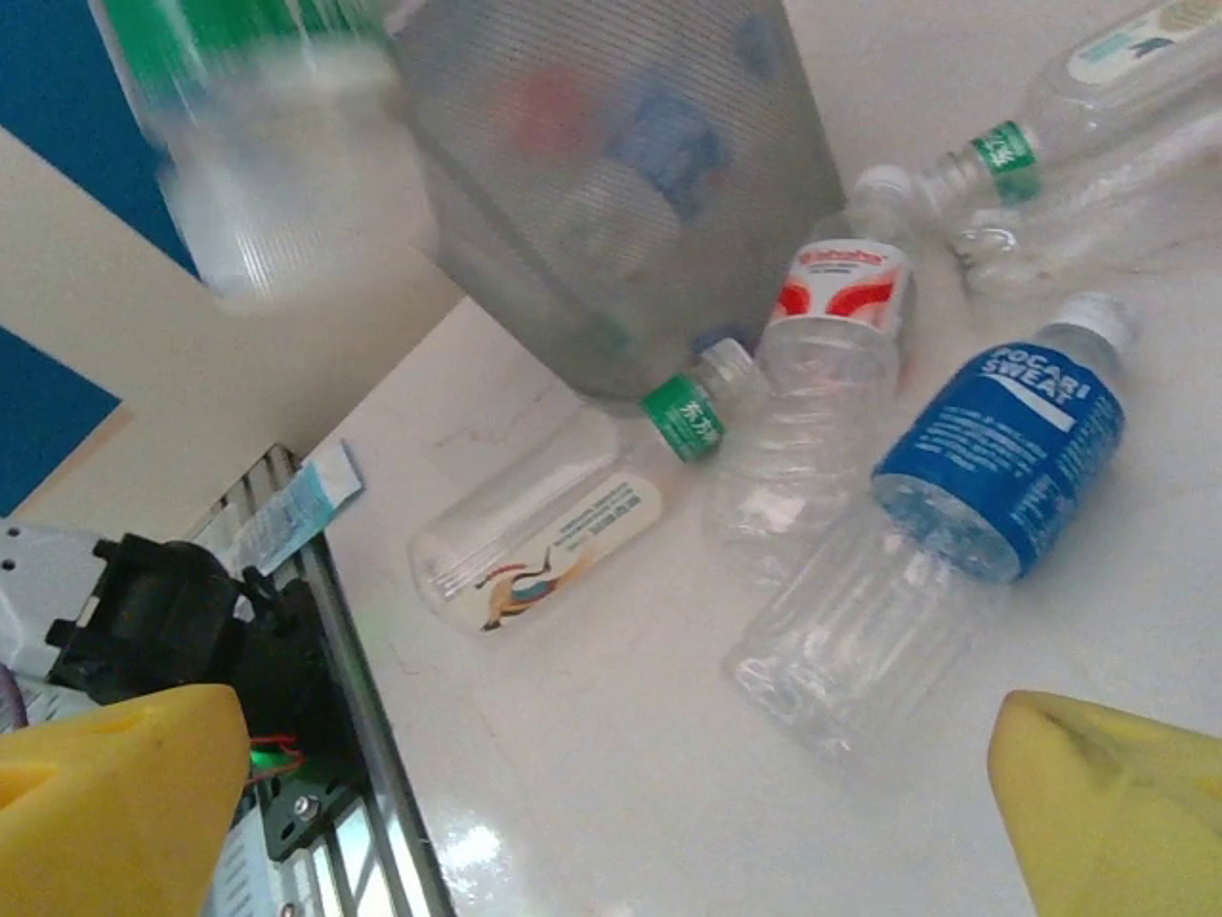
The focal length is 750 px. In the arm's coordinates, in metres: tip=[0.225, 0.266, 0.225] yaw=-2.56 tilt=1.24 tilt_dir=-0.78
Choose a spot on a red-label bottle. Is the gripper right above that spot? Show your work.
Red-label bottle: pixel (825, 354)
Going straight down, the gripper lands: below the picture
Gap right in the picture ≈ 0.012 m
Gap up in the picture ≈ 0.217 m
Picture right, in the arm's axes = (cos(yaw), sin(yaw)) = (cos(-2.56), sin(-2.56)) = (-0.836, -0.549)
Picture up, in the arm's axes = (-sin(yaw), cos(yaw)) = (0.549, -0.836)
Move = gap right × picture right + gap up × picture up = 0.012 × (-0.836, -0.549) + 0.217 × (0.549, -0.836) = (0.109, -0.188) m
Goal = tip + move = (0.225, 0.266) + (0.109, -0.188) = (0.334, 0.078) m
Distance to move = √(0.109² + (-0.188)²) = 0.217 m
Lined up (within 0.02 m)? 0.217 ≥ 0.02, so no
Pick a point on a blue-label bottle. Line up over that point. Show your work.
Blue-label bottle: pixel (955, 507)
Going straight down, the gripper lands: below the picture
Gap right in the picture ≈ 0.041 m
Gap up in the picture ≈ 0.118 m
Picture right, in the arm's axes = (cos(yaw), sin(yaw)) = (cos(-2.56), sin(-2.56)) = (-0.836, -0.549)
Picture up, in the arm's axes = (-sin(yaw), cos(yaw)) = (0.549, -0.836)
Move = gap right × picture right + gap up × picture up = 0.041 × (-0.836, -0.549) + 0.118 × (0.549, -0.836) = (0.031, -0.121) m
Goal = tip + move = (0.225, 0.266) + (0.031, -0.121) = (0.256, 0.145) m
Distance to move = √(0.031² + (-0.121)²) = 0.125 m
Lined up already (within 0.02 m)? 0.125 ≥ 0.02, so no
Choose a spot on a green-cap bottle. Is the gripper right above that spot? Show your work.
Green-cap bottle: pixel (547, 526)
Going straight down, the gripper lands: below the picture
Gap right in the picture ≈ -0.138 m
Gap up in the picture ≈ 0.181 m
Picture right, in the arm's axes = (cos(yaw), sin(yaw)) = (cos(-2.56), sin(-2.56)) = (-0.836, -0.549)
Picture up, in the arm's axes = (-sin(yaw), cos(yaw)) = (0.549, -0.836)
Move = gap right × picture right + gap up × picture up = -0.138 × (-0.836, -0.549) + 0.181 × (0.549, -0.836) = (0.215, -0.076) m
Goal = tip + move = (0.225, 0.266) + (0.215, -0.076) = (0.440, 0.190) m
Distance to move = √(0.215² + (-0.076)²) = 0.228 m
Lined up (within 0.02 m)? 0.228 ≥ 0.02, so no
